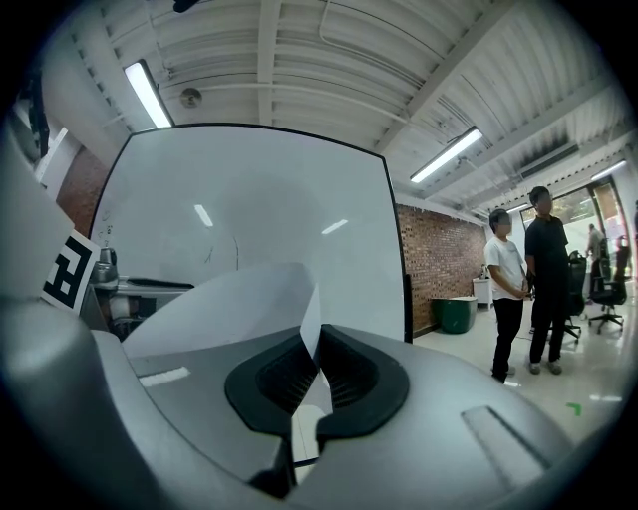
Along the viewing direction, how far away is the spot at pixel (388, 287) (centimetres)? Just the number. 49.6
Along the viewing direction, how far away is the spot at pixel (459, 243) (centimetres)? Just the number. 297.8
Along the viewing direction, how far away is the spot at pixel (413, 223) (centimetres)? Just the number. 257.7
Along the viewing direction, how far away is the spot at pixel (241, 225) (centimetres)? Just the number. 36.9
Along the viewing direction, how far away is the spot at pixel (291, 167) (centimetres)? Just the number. 45.1
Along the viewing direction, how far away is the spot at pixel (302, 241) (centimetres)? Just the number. 41.9
